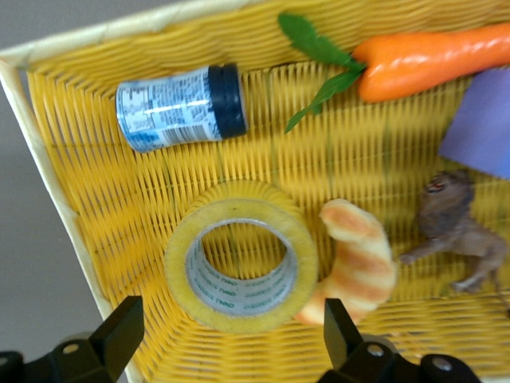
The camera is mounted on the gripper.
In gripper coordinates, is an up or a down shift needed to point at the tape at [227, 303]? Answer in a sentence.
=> In the gripper's frame, the vertical direction toward the tape at [227, 303] is down.
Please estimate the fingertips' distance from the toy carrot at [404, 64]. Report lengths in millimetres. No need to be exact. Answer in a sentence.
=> The Euclidean distance from the gripper fingertips to the toy carrot at [404, 64] is 173mm.
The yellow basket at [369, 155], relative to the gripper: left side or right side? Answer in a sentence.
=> In this image, the yellow basket sits on the gripper's right.
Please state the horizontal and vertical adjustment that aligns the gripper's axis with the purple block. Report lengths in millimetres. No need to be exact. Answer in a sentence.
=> The planar move that aligns the end effector with the purple block is 153mm to the right and 89mm up.
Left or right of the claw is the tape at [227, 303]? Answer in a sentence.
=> The lateral correction needed for the tape is to the left.
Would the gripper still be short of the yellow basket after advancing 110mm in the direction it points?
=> No.
